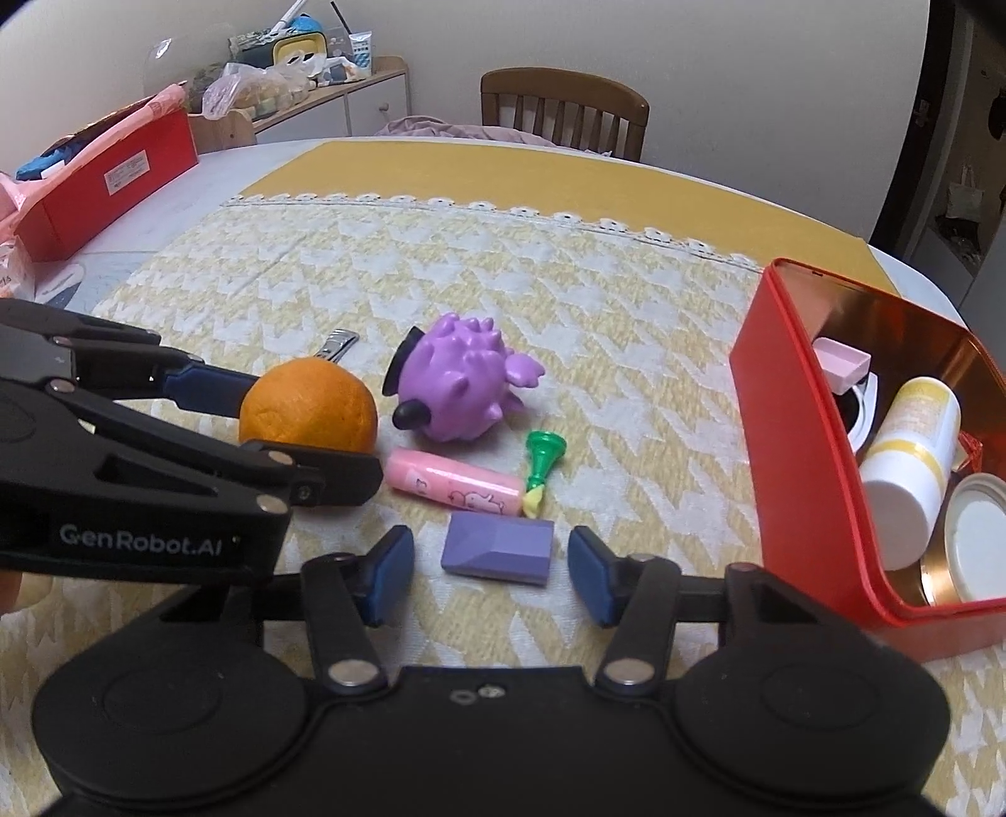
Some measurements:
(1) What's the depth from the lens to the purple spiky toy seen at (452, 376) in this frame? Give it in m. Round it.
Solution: 0.17 meters
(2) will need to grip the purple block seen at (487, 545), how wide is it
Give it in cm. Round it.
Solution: 2 centimeters
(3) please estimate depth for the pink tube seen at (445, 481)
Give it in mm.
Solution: 171 millimeters
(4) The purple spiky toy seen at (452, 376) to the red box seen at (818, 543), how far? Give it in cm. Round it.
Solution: 14 centimeters
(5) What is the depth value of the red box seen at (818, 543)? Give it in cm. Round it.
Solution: 12 centimeters
